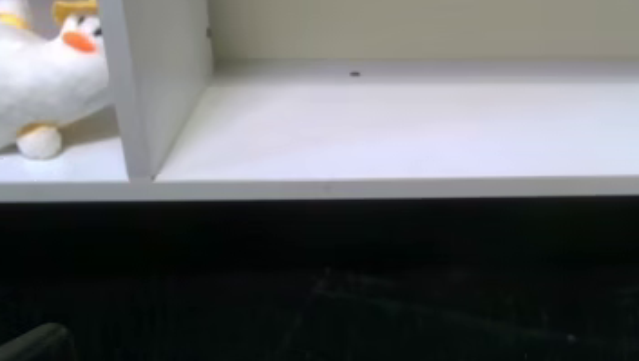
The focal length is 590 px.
depth of the spot at <583, 242>
[cm] -> 40.3 centimetres
From this vantage point, how far off is the spot at <500, 8> in cm? -> 44.9 centimetres
Depth reading at the spot at <502, 24> in cm? -> 45.5 centimetres
Estimate how far from the lens the spot at <113, 231> is. [cm] -> 44.6 centimetres
camera to the spot at <225, 48> distance pls
[cm] -> 48.0 centimetres
Depth to the spot at <589, 51>, please. [cm] -> 46.0 centimetres
